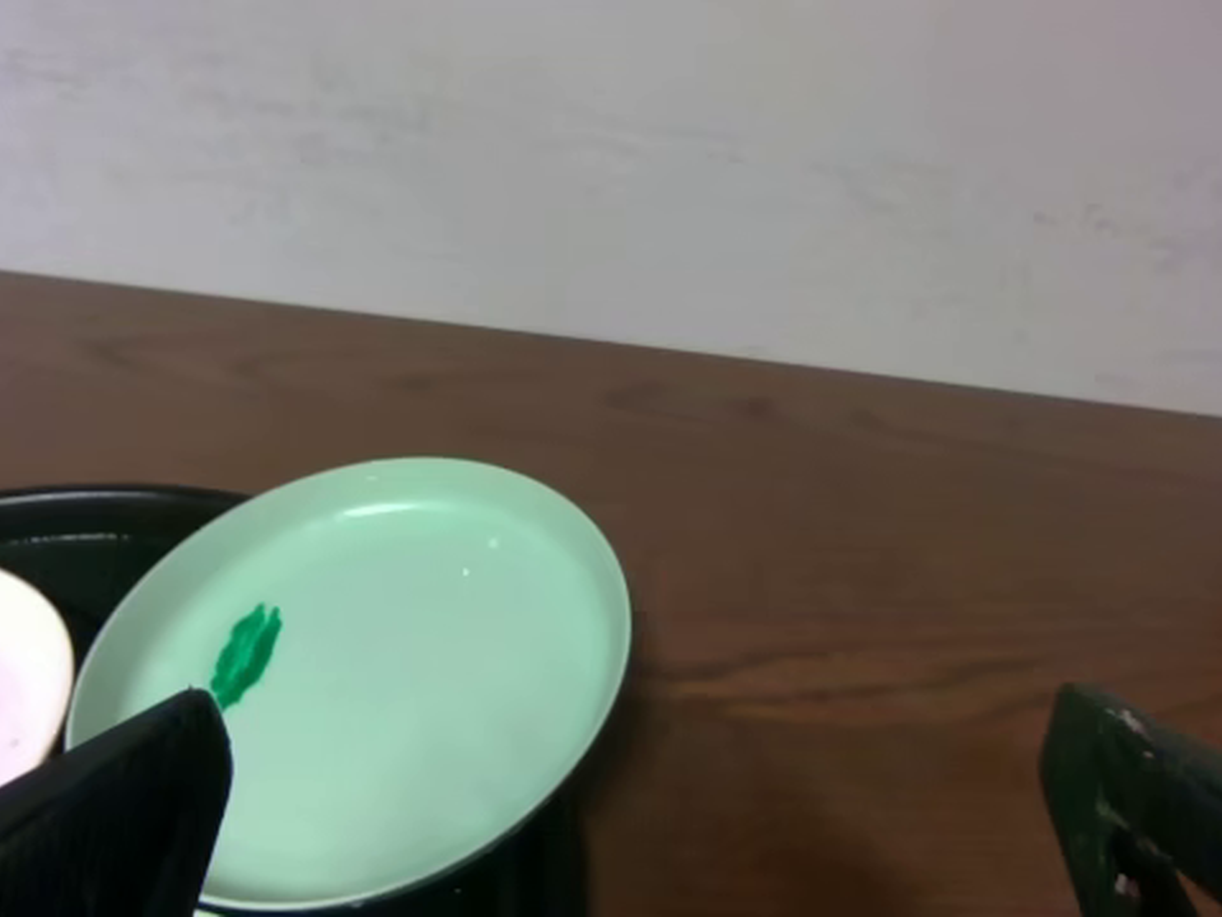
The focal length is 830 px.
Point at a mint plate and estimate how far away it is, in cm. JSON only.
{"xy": [398, 663], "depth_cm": 29.7}
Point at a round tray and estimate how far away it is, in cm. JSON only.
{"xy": [118, 526], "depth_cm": 35.7}
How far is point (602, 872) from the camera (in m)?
0.257
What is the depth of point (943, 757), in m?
0.307
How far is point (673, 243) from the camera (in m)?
0.552
